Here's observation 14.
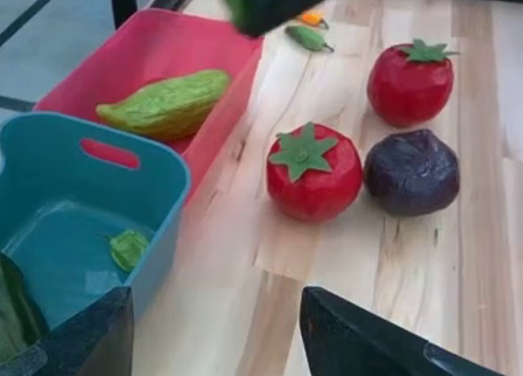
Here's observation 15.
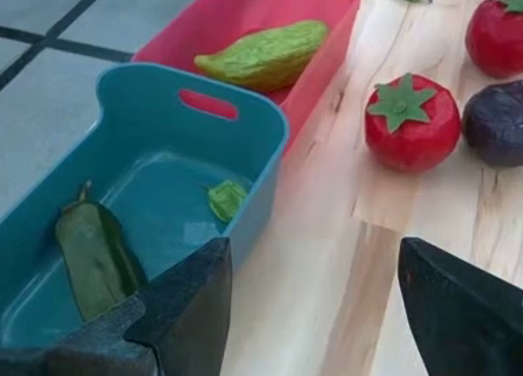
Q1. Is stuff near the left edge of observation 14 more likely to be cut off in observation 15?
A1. no

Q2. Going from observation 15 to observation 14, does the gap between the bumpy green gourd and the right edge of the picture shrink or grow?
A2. grow

